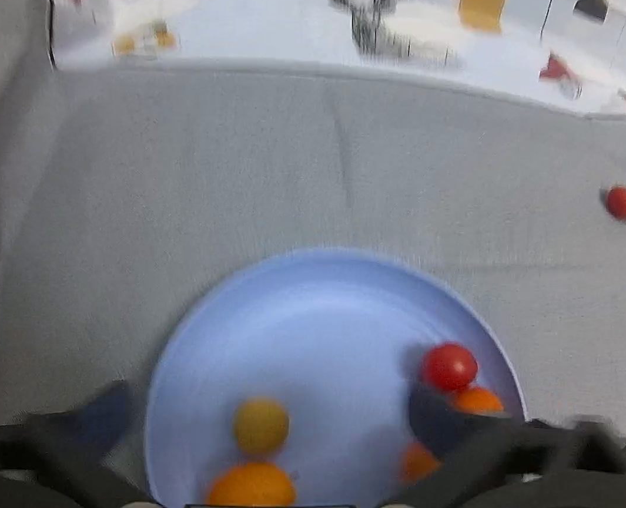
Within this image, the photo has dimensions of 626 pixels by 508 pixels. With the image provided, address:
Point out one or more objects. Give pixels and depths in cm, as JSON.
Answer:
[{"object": "light blue plate", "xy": [332, 299], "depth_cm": 24.1}, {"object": "small orange", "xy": [251, 485], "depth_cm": 16.4}, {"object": "red tomato", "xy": [448, 366], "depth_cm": 21.4}, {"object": "yellow-green fruit", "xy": [260, 426], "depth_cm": 18.7}]

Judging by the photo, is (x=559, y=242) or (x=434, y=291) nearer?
(x=434, y=291)

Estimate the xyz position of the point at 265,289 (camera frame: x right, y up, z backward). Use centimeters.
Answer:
(-2.5, -1.9, -22.8)

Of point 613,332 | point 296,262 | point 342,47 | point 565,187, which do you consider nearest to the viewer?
point 296,262

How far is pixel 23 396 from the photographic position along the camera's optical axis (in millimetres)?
189

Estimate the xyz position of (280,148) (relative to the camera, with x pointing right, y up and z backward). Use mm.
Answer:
(-23, 78, -314)

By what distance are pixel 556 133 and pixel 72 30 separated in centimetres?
47.9

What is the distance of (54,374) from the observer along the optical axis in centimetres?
19.9

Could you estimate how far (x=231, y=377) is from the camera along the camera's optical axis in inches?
8.26

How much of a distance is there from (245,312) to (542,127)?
0.358 meters

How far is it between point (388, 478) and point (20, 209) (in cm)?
28.3

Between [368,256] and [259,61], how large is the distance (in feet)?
0.760

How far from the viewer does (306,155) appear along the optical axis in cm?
31.4

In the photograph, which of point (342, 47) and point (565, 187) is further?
point (342, 47)

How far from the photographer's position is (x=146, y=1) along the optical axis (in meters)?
0.401

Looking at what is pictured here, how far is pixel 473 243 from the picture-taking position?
29.6 cm

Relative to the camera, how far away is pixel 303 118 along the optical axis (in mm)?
335

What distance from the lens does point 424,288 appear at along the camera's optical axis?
0.243 metres
